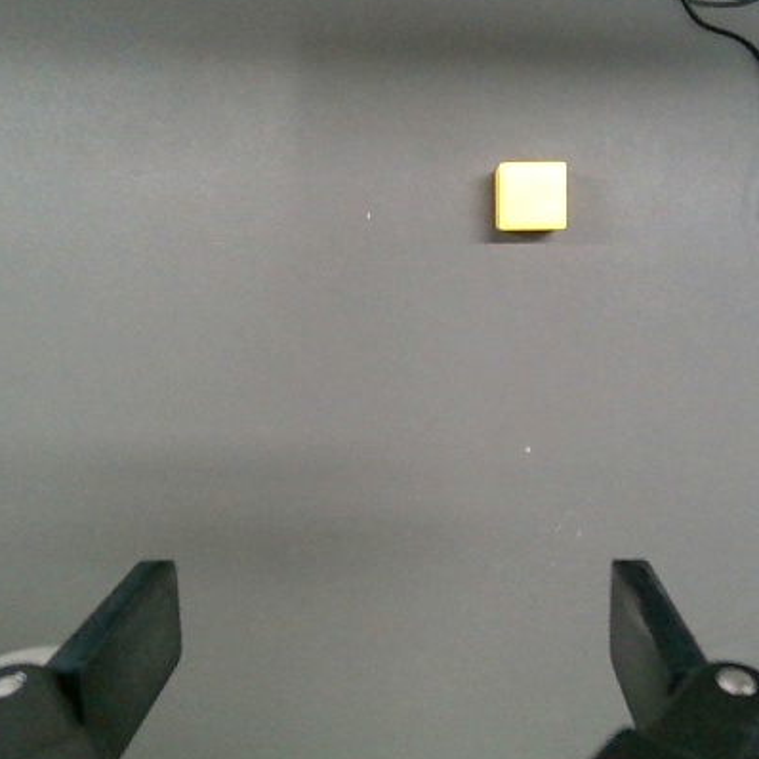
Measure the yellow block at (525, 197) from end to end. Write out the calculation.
Actual span: about 5.2 cm
Edges: (496, 197), (565, 197)
Span in the image = 565 - 496 = 69 px
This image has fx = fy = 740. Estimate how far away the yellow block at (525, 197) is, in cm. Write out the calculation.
Depth = focal length * actual span / span in the image = 740 * 5.2 / 69 = 55.8 cm
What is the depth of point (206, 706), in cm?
65.7
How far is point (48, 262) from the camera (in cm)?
61.8
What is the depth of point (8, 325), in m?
0.625
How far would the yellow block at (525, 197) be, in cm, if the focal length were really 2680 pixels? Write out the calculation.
Depth = focal length * actual span / span in the image = 2680 * 5.2 / 69 = 202.0 cm
